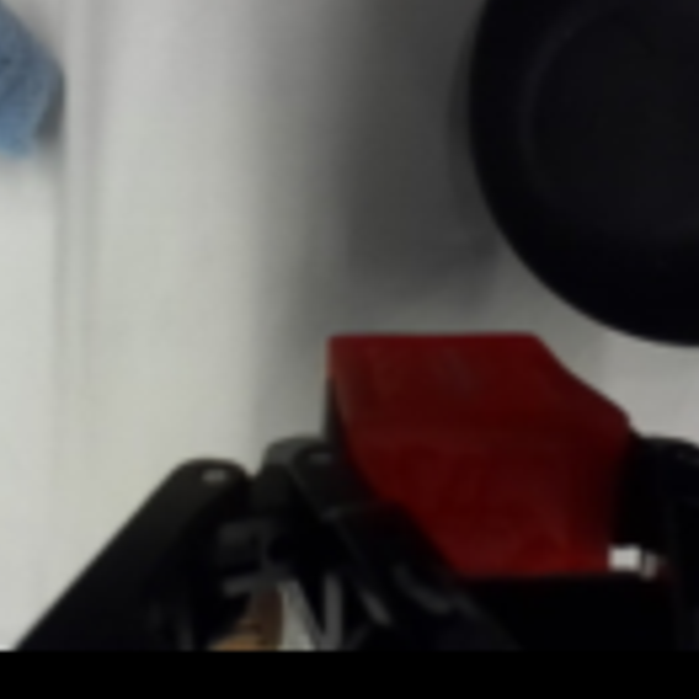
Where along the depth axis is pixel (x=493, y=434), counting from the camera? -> 12.0 cm or so.
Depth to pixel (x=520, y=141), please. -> Maybe 27.1 cm.
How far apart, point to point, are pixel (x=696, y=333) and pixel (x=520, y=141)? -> They're about 10.4 cm apart.
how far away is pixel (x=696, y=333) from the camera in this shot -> Its depth is about 23.6 cm.
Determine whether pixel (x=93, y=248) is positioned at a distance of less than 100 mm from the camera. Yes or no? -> no
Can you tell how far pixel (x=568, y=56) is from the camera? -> 26.8 cm or so.
